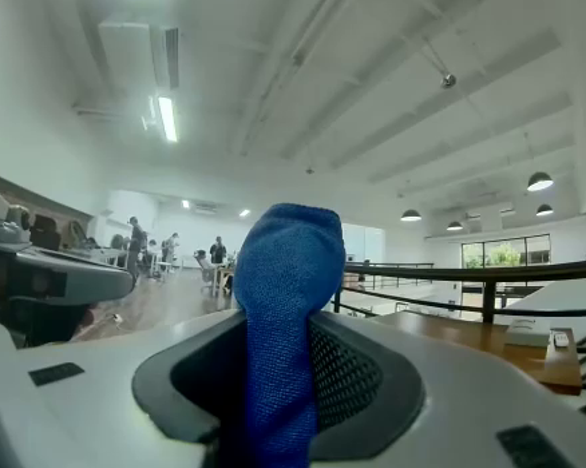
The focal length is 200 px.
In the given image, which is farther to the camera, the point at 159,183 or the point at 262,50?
the point at 159,183

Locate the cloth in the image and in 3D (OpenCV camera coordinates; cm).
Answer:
[284,340], at (-0.4, 5.5, 10.1)

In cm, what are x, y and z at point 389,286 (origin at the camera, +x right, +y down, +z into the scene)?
(294.8, 163.9, 590.5)

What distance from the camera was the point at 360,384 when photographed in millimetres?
71

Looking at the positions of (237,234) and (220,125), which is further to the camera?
(237,234)

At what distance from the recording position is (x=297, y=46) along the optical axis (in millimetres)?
1750

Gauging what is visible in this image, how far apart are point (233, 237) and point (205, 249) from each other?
2.363 feet

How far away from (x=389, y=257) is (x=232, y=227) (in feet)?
14.503

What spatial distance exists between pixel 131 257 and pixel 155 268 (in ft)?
1.948

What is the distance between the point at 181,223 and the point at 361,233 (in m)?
4.664

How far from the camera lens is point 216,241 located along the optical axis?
4564mm

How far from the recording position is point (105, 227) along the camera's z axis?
332.2 cm

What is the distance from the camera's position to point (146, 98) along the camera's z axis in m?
2.135

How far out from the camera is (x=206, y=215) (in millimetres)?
4413

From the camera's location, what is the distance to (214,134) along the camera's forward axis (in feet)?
11.407

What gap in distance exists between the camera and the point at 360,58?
2065mm

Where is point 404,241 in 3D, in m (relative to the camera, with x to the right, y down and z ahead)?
(3.370, 0.269, 5.794)

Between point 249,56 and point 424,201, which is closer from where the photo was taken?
point 249,56
